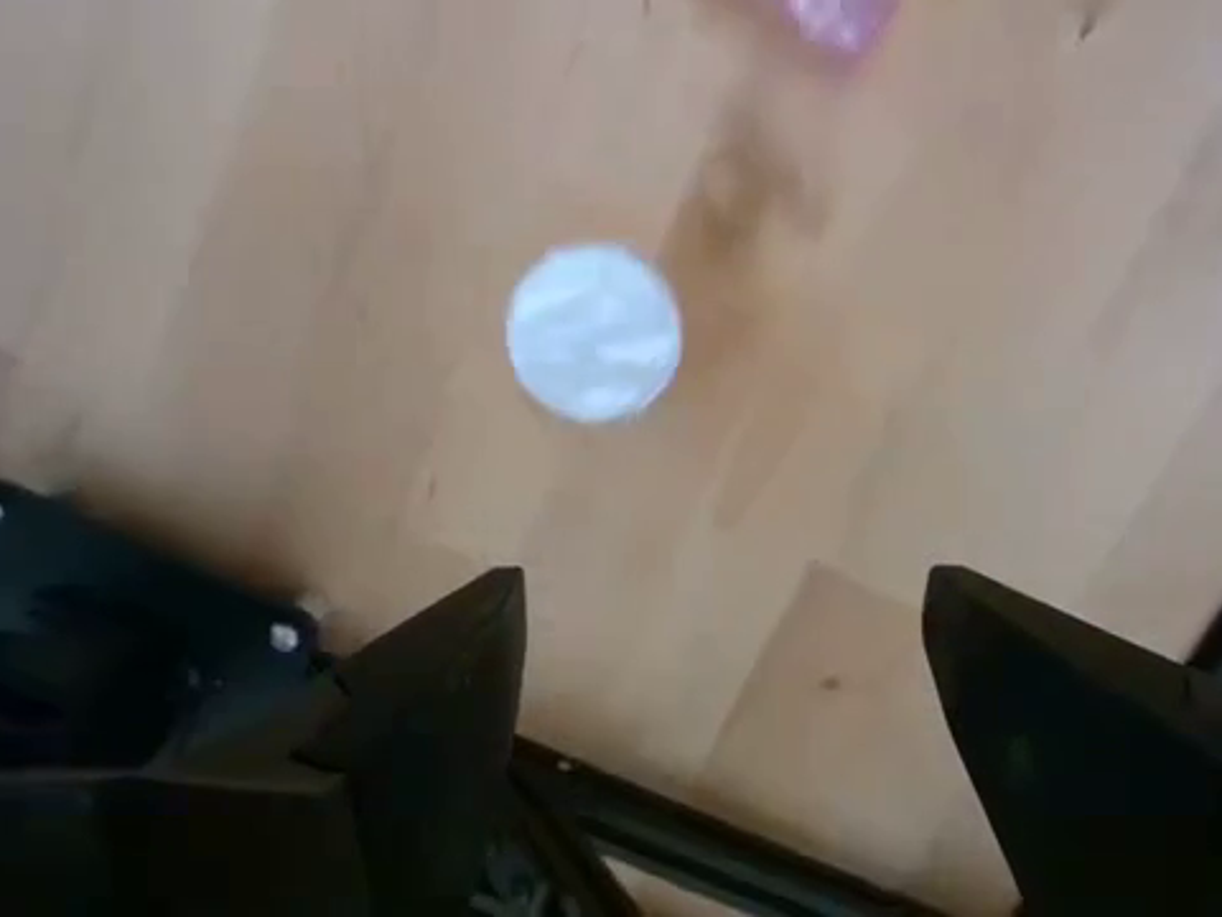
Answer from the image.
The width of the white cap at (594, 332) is 45 mm.
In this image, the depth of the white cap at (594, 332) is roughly 210 mm.
